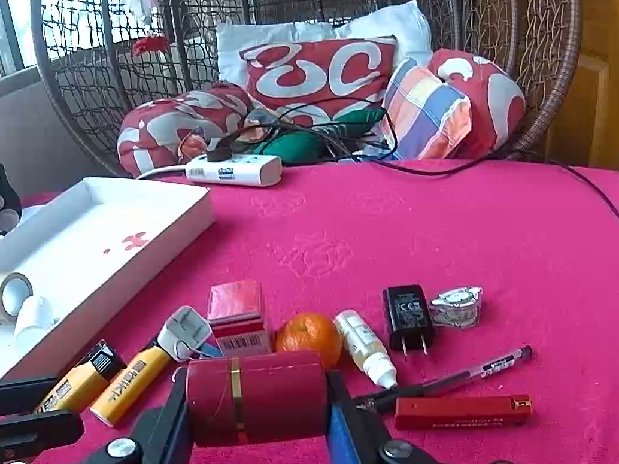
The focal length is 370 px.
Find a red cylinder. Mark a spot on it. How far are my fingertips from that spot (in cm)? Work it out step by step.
Where the fingertips would meet: at (262, 383), depth ~ 12.9 cm
Red cylinder: at (271, 397), depth ~ 10.2 cm
Forward = object depth - fingertip depth = 10.2 - 12.9 = -2.7 cm
Right of the fingertips ~ 0.2 cm
Down from the fingertips ~ -0.3 cm
Total distance = sqrt(forward**2 + right**2 + down**2) = sqrt((-2.7)**2 + 0.2**2 + (-0.3)**2) = 2.7 cm
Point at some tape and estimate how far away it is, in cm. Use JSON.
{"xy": [2, 291], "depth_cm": 29.9}
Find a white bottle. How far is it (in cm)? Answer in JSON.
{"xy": [364, 346], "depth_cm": 21.3}
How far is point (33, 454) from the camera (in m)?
0.124
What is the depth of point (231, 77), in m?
0.833
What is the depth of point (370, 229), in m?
0.337
